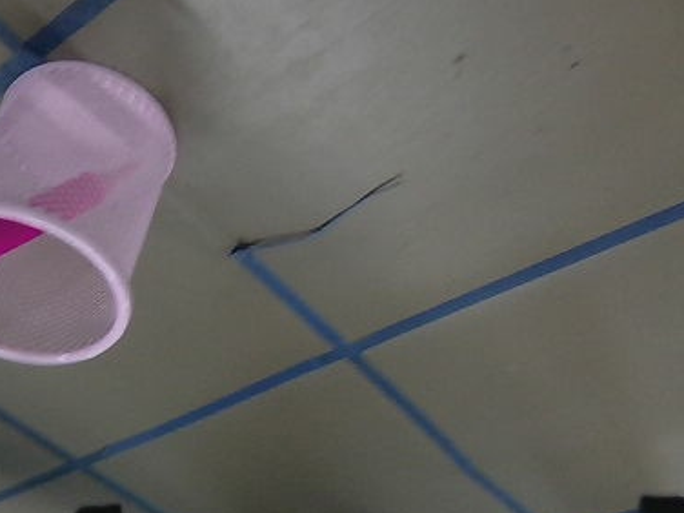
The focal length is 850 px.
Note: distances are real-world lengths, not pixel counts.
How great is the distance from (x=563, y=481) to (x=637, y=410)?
0.090 m

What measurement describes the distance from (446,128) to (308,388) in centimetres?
21.4

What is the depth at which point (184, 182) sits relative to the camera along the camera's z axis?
41.2 cm

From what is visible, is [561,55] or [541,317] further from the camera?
[541,317]

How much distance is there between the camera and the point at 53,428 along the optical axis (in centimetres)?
58.1

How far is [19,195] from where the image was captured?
0.307 meters

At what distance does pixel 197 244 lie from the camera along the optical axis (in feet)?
1.454

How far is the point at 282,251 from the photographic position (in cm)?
44.2

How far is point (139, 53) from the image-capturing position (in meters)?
0.361

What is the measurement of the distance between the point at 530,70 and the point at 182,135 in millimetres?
159

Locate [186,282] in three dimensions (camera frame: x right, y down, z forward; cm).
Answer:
(-8.6, 1.4, 46.5)

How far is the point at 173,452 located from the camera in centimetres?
59.2

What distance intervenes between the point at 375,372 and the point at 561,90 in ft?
0.715

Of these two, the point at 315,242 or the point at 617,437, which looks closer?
the point at 315,242

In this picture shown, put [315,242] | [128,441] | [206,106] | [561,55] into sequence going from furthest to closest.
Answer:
[128,441]
[315,242]
[206,106]
[561,55]

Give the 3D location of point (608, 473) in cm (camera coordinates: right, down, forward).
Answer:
(17.5, 14.2, 56.9)

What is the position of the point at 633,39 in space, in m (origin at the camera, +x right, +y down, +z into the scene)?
(0.117, -0.088, 0.341)

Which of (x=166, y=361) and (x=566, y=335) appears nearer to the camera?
(x=566, y=335)

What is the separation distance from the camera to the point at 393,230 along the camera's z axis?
0.426 m

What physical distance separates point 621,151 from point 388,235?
4.64 inches

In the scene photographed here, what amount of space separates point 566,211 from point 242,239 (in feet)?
0.531

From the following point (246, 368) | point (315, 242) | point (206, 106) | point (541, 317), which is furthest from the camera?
point (246, 368)

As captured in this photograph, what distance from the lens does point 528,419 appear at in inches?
20.93
